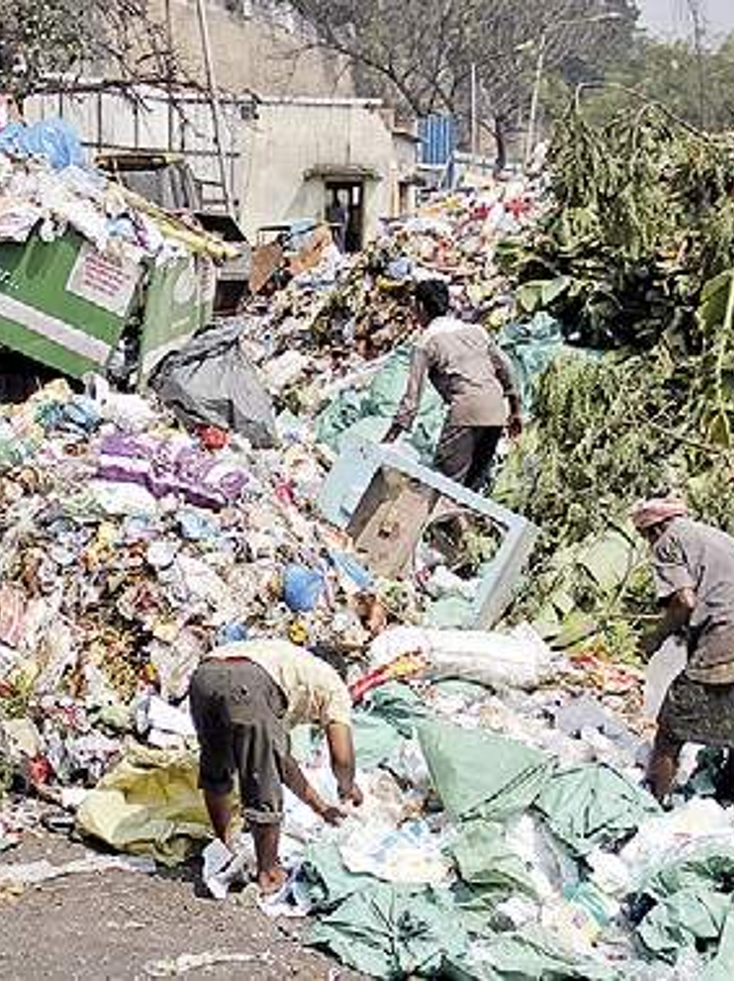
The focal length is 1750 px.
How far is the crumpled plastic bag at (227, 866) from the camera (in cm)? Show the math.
Edge pixels: (220, 841), (220, 900)
Physical size ≈ 20.5 cm
Size in the image = 900 - 841 = 59 px
Distance = focal length · physical size / size in the image = 1750 · 20.5 / 59 = 608.1 cm
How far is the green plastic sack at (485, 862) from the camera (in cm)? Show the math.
Edge pixels: (453, 827), (537, 895)
Physical size ≈ 36.8 cm
Size in the image = √((537 - 453)² + (895 - 827)²) = 108 px
Distance = focal length · physical size / size in the image = 1750 · 36.8 / 108 = 596.3 cm
